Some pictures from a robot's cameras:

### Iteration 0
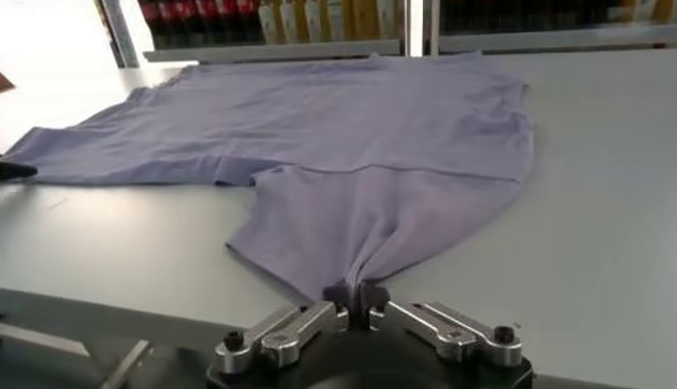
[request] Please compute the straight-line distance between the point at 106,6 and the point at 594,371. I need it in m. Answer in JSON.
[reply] {"estimate_m": 1.567}

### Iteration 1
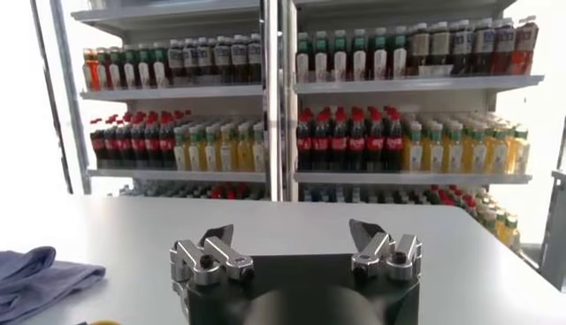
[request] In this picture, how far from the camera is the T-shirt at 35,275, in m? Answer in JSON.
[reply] {"estimate_m": 0.418}
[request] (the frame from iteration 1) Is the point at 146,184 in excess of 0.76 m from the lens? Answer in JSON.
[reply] {"estimate": true}
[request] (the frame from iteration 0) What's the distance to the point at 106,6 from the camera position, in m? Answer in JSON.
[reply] {"estimate_m": 1.316}
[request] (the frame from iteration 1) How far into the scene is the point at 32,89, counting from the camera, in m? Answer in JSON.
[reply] {"estimate_m": 2.090}
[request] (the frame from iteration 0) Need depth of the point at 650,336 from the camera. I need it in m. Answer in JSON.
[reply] {"estimate_m": 0.186}
